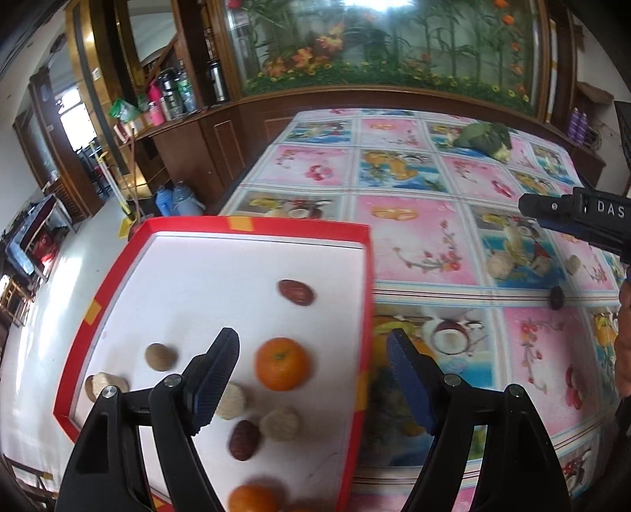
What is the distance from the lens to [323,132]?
0.440 metres

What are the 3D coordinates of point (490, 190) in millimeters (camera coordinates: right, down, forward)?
(259, -112, 274)

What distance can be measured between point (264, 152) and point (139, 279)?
0.292 m

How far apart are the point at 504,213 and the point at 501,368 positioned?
0.692 ft

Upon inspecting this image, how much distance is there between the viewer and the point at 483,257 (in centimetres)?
20.4

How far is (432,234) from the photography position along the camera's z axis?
0.233 meters

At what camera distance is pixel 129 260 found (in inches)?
8.71

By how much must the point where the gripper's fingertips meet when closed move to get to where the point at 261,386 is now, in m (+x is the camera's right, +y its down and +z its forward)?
(-0.035, 0.047, 0.019)

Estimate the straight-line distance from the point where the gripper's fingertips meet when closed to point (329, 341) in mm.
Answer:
45

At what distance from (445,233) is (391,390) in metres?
0.172

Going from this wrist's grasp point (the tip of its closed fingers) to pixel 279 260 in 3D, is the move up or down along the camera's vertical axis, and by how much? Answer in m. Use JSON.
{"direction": "up", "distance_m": 0.040}

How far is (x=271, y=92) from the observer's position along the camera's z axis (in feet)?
3.441

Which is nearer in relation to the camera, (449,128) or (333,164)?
(333,164)

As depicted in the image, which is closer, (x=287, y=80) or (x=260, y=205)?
(x=260, y=205)

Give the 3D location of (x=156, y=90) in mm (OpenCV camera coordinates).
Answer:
(-1092, -1229, 1089)

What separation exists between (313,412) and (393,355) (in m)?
0.074

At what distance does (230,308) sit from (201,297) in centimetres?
3.2

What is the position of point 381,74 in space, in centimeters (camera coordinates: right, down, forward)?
(35.1, -98.6, 92.1)

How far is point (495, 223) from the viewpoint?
0.231 m

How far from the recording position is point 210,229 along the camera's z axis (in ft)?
0.793

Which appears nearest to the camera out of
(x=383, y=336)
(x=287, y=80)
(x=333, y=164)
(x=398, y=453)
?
(x=398, y=453)

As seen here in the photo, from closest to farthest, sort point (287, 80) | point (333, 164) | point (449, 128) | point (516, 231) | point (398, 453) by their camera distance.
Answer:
point (398, 453) → point (516, 231) → point (333, 164) → point (449, 128) → point (287, 80)

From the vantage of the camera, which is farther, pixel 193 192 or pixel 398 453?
pixel 193 192

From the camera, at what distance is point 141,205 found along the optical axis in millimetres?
1645

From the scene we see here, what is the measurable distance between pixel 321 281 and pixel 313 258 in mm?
27

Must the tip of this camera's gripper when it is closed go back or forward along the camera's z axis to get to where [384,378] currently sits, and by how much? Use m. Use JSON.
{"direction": "forward", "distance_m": 0.021}

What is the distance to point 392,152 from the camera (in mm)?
364
